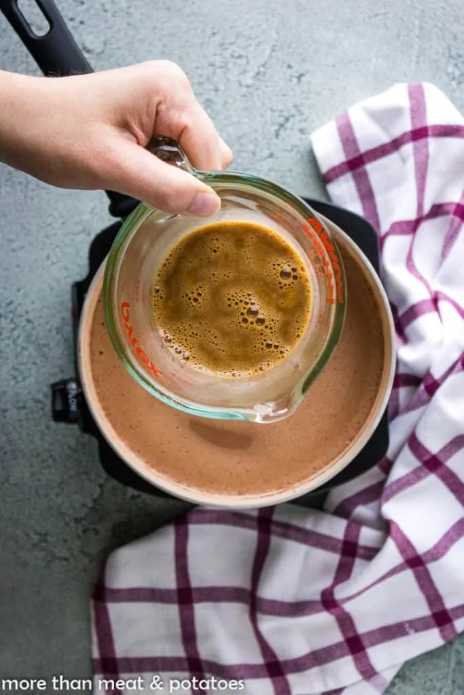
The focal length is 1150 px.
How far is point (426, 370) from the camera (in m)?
0.667
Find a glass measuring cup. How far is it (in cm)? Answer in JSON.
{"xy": [140, 313], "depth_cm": 55.6}
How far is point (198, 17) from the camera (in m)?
0.707
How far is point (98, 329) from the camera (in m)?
0.596
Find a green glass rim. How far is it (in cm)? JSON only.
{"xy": [113, 278], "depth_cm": 52.4}
